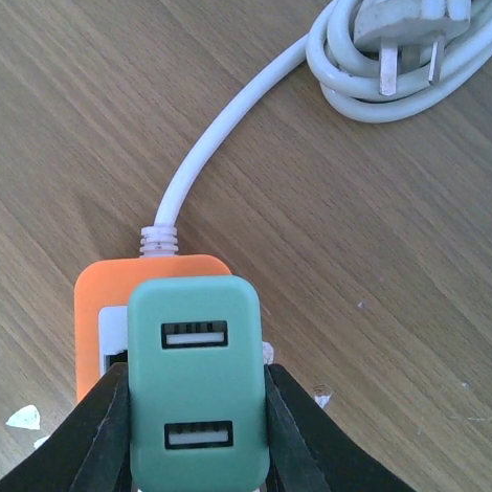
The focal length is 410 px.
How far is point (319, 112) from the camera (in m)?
0.159
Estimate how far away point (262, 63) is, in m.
0.163
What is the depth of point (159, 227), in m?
0.142
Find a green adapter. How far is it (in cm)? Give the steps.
Location: (197, 386)
Edge pixels: (129, 386), (264, 383)
Apparent span = √((264 - 129)² + (386 - 383)²) = 135 px
True span ≈ 2.5 cm
Depth = focal length · true span / apparent span = 410 · 2.5 / 135 = 7.6 cm
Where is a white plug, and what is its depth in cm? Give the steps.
Location: (406, 20)
Edge pixels: (354, 42), (446, 42)
Apparent span = 446 - 354 = 92 px
True span ≈ 2.9 cm
Depth = focal length · true span / apparent span = 410 · 2.9 / 92 = 12.9 cm
